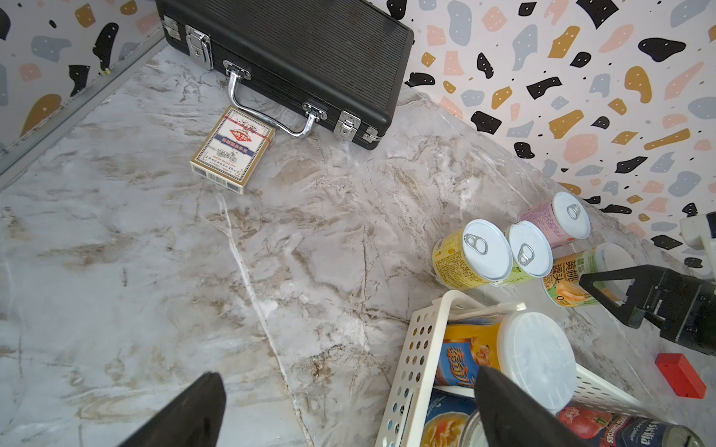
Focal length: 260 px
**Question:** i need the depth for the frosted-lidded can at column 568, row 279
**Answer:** The depth is 15.5 in.

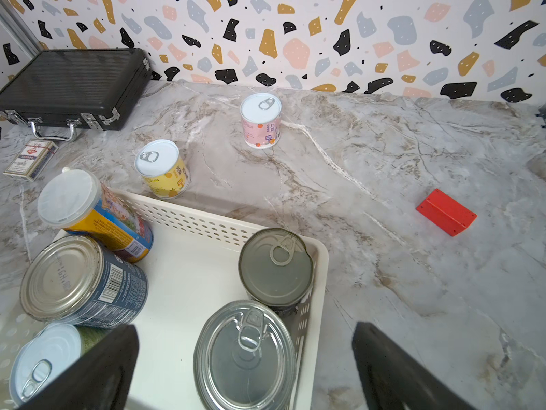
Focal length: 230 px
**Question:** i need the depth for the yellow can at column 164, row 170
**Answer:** The depth is 13.7 in.

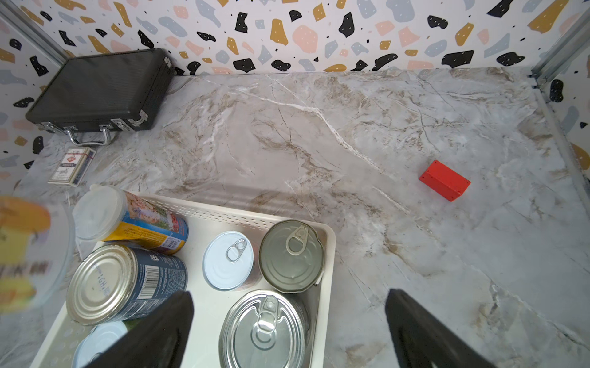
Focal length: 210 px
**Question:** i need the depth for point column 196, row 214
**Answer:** The depth is 13.6 in.

